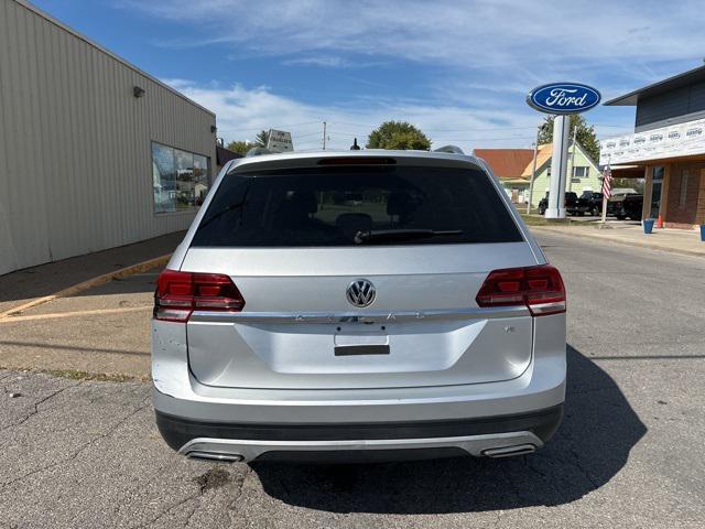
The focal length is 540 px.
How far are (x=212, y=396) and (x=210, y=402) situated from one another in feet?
0.10

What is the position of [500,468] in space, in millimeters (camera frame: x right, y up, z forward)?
(878, -1210, 3172)

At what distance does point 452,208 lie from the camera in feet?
8.83

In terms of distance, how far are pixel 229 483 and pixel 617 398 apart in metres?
3.04

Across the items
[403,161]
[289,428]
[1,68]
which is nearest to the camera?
[289,428]

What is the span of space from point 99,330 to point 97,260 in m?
5.10

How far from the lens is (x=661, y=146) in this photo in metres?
25.2

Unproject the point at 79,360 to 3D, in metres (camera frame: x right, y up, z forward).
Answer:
(-2.50, -0.89, 4.92)

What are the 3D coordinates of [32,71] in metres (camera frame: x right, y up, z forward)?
(-5.49, 3.31, 9.18)

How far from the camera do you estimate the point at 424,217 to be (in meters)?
2.67

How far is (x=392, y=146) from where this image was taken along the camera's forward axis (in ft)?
232

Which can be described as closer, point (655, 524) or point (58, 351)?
point (655, 524)

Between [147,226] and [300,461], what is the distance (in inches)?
527

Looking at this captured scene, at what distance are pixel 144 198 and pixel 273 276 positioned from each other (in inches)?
515

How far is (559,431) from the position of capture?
366cm

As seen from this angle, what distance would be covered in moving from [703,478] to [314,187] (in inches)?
108

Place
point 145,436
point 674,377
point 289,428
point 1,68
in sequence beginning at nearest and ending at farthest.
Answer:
point 289,428 → point 145,436 → point 674,377 → point 1,68

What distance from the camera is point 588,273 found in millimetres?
10883

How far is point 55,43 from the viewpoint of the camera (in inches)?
391

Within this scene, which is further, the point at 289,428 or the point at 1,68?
the point at 1,68

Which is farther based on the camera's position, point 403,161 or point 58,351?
point 58,351

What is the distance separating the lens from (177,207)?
57.1ft

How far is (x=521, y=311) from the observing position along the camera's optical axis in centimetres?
246
